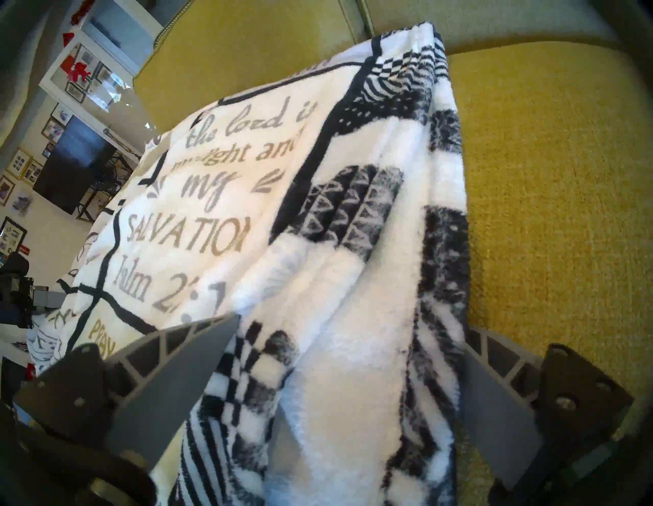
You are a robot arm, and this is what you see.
How far is point [388, 387] to point [193, 157], in meters? Roughly is fine. Tell me briefly.
Answer: roughly 0.33 metres
Tell me: point [305, 31] or point [388, 387], which is nearer the camera? Tell me briefly.
Answer: Looks like point [388, 387].
Point [149, 130] farther than point [211, 250] by, in meters? Roughly is fine. Tell me briefly.
Answer: 2.59 metres.
